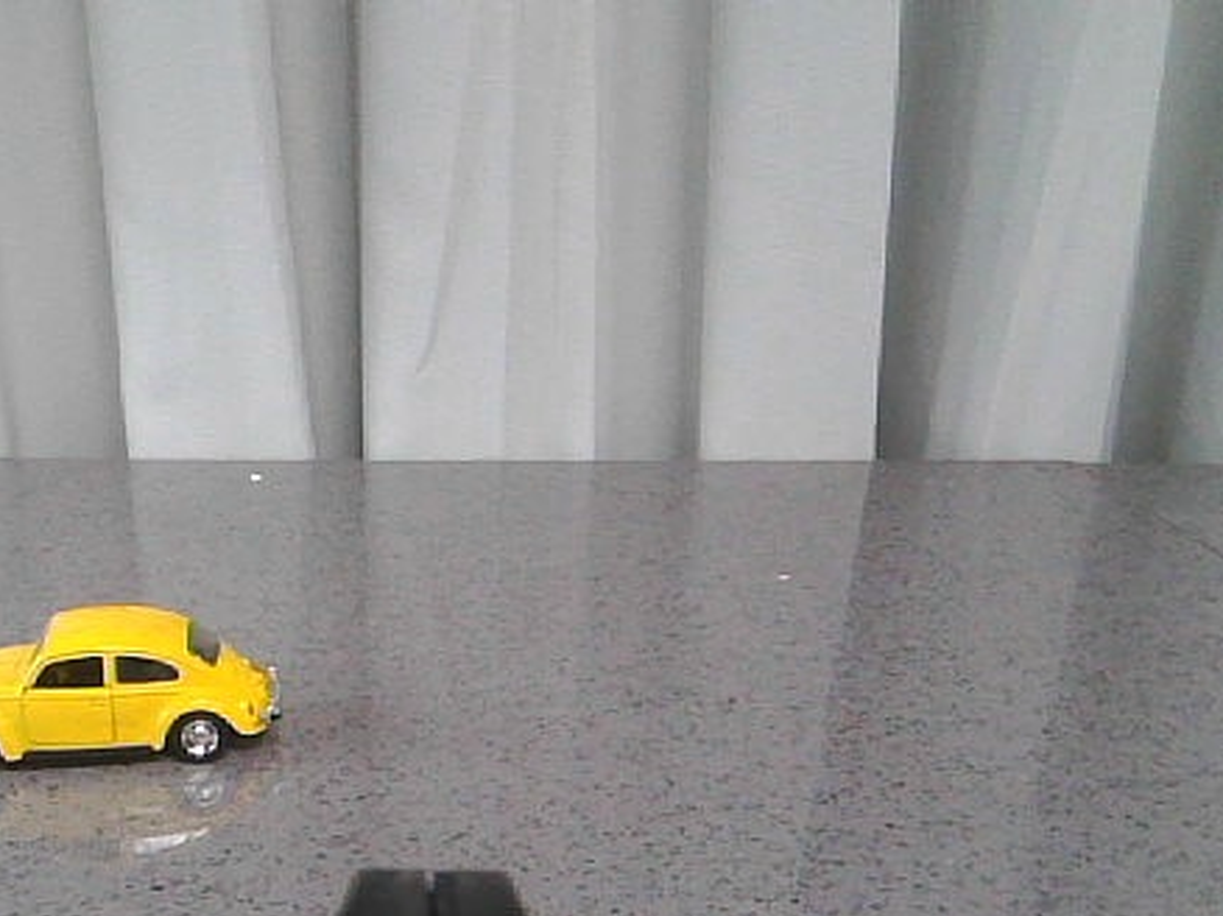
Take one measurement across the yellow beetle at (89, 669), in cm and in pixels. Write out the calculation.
Physical size ≈ 4.5 cm
Opposite edges: (86, 607), (93, 746)
Size in pixels = sqrt((93 - 86)^2 + (746 - 607)^2) = 139 px
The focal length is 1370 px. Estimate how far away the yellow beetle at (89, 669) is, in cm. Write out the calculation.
Distance from the camera = focal length * physical size / size in pixels = 1370 * 4.5 / 139 = 44.4 cm
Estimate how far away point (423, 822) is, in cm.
38.9
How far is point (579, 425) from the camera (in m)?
0.744
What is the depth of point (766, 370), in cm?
72.7
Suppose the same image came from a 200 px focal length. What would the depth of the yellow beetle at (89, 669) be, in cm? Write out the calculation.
Distance from the camera = focal length * physical size / size in pixels = 200 * 4.5 / 139 = 6.5 cm
